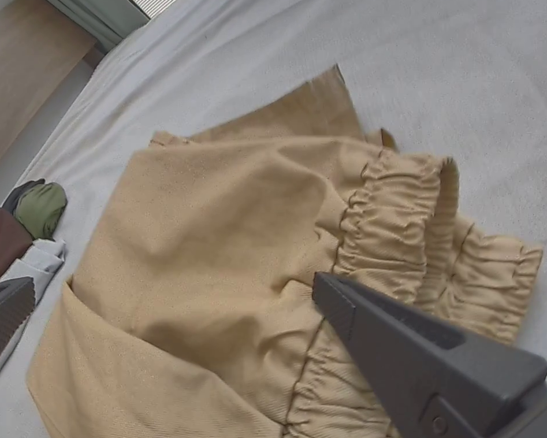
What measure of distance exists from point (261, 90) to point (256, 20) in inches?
6.10

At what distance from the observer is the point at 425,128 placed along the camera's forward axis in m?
0.154

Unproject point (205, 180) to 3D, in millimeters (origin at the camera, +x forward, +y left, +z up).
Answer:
(183, 41, 23)

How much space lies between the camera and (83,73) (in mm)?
954

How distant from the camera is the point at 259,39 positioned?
30.0 centimetres

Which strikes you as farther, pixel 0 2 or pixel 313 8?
pixel 0 2

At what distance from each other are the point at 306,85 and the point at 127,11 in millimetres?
1153

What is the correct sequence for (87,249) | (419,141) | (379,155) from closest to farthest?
1. (379,155)
2. (419,141)
3. (87,249)

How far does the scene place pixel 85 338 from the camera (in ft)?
0.455

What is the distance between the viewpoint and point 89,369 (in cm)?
12.9

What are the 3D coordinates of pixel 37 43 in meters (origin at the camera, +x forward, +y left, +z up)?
(0.752, 0.866, 0.634)

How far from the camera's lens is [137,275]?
0.559ft

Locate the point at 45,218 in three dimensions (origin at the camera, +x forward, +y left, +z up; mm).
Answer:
(335, 303, -17)

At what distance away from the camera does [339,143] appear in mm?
136

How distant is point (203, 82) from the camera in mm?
323

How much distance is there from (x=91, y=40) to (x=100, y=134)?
2.947 feet

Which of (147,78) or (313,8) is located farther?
(147,78)

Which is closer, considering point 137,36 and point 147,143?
point 147,143

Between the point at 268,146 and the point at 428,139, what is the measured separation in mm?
84

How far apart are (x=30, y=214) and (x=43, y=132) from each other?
0.711 meters

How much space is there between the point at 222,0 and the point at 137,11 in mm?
716

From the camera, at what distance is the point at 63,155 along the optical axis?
0.513m

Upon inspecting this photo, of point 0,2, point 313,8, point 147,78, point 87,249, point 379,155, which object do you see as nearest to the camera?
point 379,155
